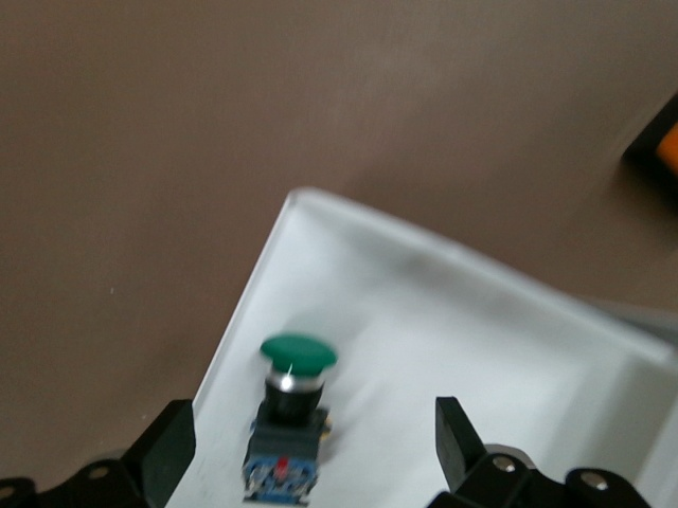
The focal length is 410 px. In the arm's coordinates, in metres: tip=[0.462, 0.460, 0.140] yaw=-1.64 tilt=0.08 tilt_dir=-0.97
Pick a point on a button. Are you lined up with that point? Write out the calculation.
Button: at (288, 418)
Going straight down, the gripper lands at: (313, 325)
Offset right in the image ≈ -0.017 m
Offset up in the image ≈ -0.051 m
Image right, in the arm's axes = (cos(yaw), sin(yaw)) = (cos(-1.64), sin(-1.64)) = (-0.069, -0.998)
Image up, in the arm's axes = (-sin(yaw), cos(yaw)) = (0.998, -0.069)
Move = offset right × image right + offset up × image up = -0.017 × (-0.069, -0.998) + (-0.051) × (0.998, -0.069) = (-0.050, 0.020) m
Goal = tip + move = (0.462, 0.460) + (-0.050, 0.020) = (0.412, 0.480) m
Distance to move = √((-0.050)² + 0.020²) = 0.054 m
Lined up (within 0.02 m)? 0.054 ≥ 0.02, so no
